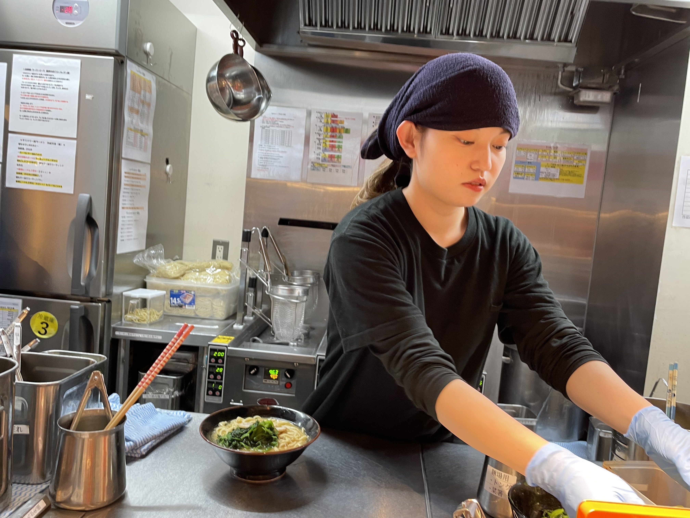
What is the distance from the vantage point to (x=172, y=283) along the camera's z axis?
2598 millimetres

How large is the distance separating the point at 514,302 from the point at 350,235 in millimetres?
486

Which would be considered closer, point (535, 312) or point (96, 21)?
point (535, 312)

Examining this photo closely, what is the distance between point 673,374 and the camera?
4.02ft

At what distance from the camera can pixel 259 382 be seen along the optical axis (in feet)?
7.70

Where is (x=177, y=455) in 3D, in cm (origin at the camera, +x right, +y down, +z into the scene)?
(-36, 42, 118)

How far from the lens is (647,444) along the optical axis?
109 cm

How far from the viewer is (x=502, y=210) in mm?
2857

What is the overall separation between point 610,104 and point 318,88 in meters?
1.48

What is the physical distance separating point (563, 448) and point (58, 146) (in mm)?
2196

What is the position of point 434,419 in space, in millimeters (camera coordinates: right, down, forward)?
(208, 371, 1277)

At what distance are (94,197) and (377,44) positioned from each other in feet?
4.40

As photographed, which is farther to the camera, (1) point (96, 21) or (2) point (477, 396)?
(1) point (96, 21)

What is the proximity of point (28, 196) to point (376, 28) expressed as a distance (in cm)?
161

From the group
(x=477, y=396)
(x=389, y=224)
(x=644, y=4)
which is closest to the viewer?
(x=477, y=396)

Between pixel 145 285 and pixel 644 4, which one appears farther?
pixel 145 285

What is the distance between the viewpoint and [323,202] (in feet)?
9.48

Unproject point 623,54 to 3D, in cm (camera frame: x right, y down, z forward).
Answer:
(135, -99, 267)

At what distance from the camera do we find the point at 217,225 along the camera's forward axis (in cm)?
301

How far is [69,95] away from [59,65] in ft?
0.42

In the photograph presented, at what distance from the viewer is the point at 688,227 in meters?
2.27

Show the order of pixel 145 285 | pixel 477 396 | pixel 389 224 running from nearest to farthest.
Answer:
pixel 477 396
pixel 389 224
pixel 145 285

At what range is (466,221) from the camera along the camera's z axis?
4.78 feet
